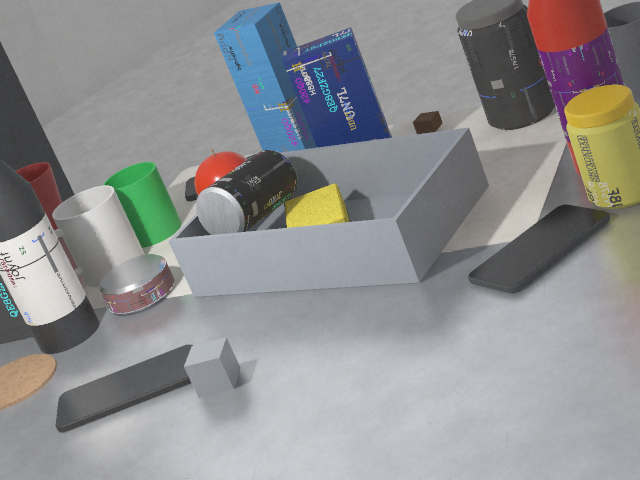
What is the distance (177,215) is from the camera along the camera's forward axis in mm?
1806

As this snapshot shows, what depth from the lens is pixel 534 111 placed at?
5.493ft

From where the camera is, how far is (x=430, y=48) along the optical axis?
413.2 centimetres

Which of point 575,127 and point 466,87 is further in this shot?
point 466,87

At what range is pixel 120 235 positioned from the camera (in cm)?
171.3

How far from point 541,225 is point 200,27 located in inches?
158.94

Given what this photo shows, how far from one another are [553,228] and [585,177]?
0.062 m

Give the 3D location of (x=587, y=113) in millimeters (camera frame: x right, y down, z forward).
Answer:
(265, -125, 1379)

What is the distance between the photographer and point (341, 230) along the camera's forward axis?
1.443 metres

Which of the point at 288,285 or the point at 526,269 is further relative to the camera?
the point at 288,285

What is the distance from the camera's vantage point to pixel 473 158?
1551mm

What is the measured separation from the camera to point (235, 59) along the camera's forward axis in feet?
5.686

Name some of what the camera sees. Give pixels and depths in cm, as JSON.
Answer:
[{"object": "mug", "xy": [146, 202], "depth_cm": 176.3}]

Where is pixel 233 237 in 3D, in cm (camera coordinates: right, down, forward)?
(-9.4, -0.3, 152.1)

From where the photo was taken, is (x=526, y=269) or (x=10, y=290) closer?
(x=526, y=269)

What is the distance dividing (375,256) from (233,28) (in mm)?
419

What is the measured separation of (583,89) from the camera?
145.4cm

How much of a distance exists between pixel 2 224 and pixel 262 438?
0.438 metres
